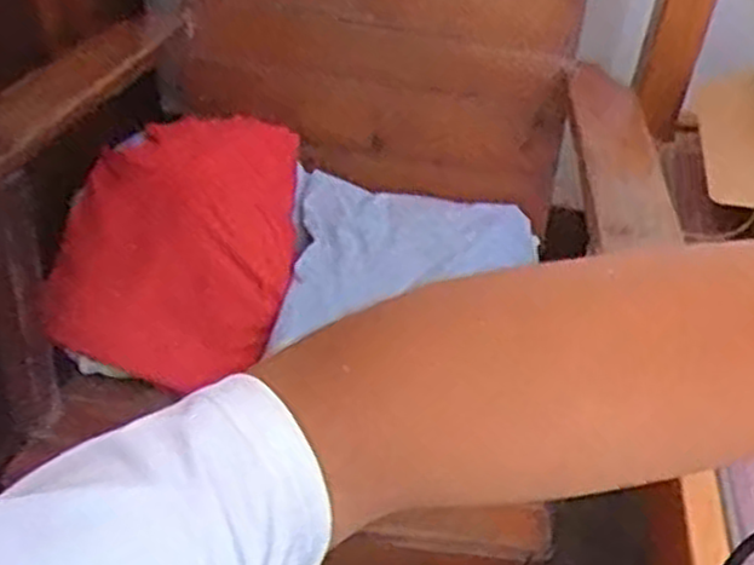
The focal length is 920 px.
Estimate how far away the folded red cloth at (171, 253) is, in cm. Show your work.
Endpoints: (181, 118), (181, 392)
True size ≈ 29.4 cm
Size in pixels = 392 - 118 = 274 px
Depth = focal length * true size / size in pixels = 920 * 29.4 / 274 = 98.7 cm
